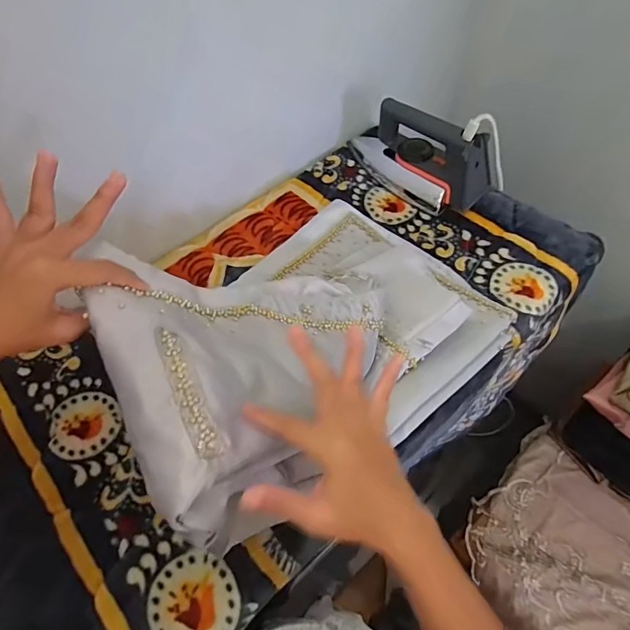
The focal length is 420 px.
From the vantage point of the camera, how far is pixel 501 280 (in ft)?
1.748

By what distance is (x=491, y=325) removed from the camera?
471 millimetres

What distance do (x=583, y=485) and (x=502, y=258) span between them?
1.795ft

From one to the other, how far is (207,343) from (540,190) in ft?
2.791

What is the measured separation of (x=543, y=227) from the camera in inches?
22.63

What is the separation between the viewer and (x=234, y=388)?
0.311m

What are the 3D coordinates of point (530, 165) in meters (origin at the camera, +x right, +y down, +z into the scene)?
(0.465, -0.323, 0.916)

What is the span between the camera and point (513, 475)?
2.701ft

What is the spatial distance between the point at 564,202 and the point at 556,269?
0.433 m

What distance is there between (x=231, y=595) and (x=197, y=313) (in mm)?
249

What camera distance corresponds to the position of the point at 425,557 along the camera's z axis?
0.288 m

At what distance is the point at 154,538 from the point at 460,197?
537mm

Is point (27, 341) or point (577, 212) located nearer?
point (27, 341)

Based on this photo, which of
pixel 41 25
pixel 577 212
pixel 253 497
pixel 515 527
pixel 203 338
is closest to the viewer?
pixel 253 497

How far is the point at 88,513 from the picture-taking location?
1.352ft

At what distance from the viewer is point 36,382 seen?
0.490 metres

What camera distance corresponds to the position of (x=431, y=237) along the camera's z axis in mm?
578

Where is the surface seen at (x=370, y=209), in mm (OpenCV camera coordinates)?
(80, -153, 615)

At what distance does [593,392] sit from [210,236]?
69.3cm

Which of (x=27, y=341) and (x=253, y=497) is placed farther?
(x=27, y=341)

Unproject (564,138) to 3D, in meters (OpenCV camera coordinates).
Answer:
(0.512, -0.362, 0.873)

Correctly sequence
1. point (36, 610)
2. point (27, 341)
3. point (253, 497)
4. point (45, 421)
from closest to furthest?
point (253, 497) → point (27, 341) → point (36, 610) → point (45, 421)

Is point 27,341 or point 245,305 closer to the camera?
point 27,341
